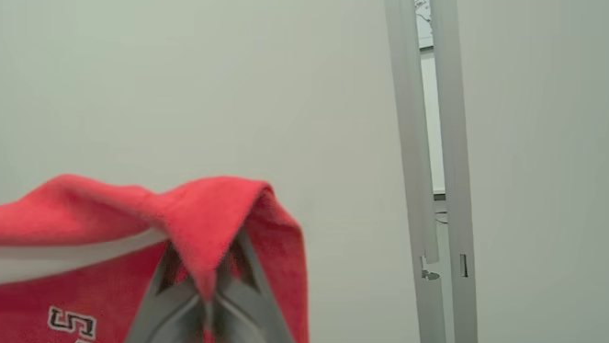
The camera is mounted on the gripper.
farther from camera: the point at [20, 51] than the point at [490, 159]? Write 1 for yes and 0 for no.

1

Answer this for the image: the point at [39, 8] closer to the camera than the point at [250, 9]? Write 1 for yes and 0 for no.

0

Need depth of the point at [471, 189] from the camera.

69.3 cm.

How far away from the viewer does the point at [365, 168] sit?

Maybe 72.1 cm.

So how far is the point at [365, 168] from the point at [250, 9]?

30.5 cm or so.

